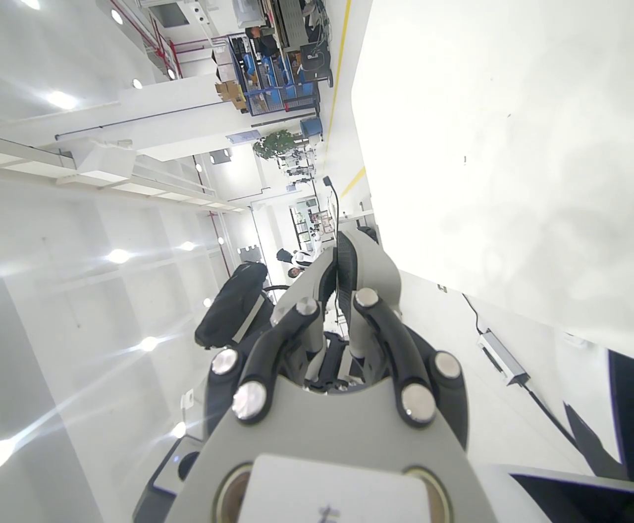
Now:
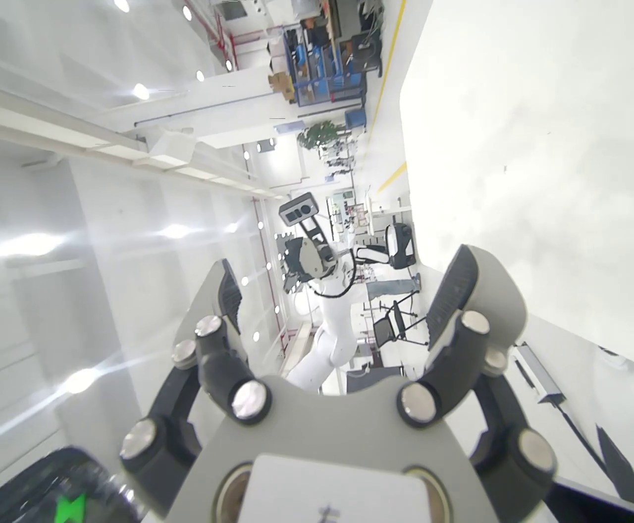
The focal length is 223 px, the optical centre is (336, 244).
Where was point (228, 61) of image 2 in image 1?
[170, 70]
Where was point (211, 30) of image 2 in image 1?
[148, 37]
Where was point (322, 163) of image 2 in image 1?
[282, 173]
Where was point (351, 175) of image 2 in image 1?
[313, 183]
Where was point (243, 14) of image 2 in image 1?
[184, 22]
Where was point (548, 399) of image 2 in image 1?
[515, 380]
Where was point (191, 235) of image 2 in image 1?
[137, 259]
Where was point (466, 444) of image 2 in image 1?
hidden
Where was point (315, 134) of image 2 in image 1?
[271, 144]
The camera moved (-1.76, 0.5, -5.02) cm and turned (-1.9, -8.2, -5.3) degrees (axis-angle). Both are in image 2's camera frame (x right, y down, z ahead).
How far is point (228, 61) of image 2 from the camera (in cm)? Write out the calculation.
Match in image 1: (170, 70)
Lens distortion: small
With the camera's turn undone = (170, 70) rotated by (1.9, 8.2, 5.3) degrees = (227, 61)
Shift in x = 227 - 228 = -1 px, too small to triangulate
Depth by eye ~ 620.3 cm
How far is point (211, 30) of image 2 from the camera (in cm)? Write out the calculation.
Match in image 1: (148, 37)
Lens distortion: small
With the camera's turn undone = (148, 37) rotated by (1.9, 8.2, 5.3) degrees = (210, 30)
Shift in x = 210 - 211 = -1 px, too small to triangulate
Depth by eye ~ 588.1 cm
